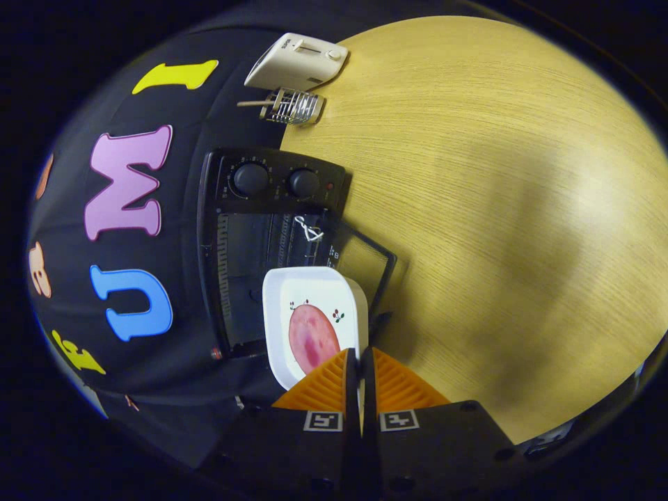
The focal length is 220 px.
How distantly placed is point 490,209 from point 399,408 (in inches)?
7.51

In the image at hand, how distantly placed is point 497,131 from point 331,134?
28.6 cm

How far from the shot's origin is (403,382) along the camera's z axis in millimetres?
88

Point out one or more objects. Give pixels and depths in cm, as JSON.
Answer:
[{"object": "single white plate", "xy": [321, 291], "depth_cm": 18.1}]

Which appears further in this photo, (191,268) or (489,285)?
(191,268)

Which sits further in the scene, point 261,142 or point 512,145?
point 261,142

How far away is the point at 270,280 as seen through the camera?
0.23m

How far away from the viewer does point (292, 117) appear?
37.3 cm

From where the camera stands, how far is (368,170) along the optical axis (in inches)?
11.21

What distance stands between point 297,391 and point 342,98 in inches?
19.00

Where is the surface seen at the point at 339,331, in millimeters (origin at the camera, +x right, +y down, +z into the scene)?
(3, 71, 161)

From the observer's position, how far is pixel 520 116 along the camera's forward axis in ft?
0.39

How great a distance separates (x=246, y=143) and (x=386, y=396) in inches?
30.59

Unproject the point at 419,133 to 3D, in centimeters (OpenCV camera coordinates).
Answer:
(9.7, -16.3, 22.1)

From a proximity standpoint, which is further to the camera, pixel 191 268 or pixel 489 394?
pixel 191 268

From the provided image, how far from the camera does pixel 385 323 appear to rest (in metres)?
0.25

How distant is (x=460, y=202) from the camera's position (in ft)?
0.61

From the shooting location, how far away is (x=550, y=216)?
0.12m
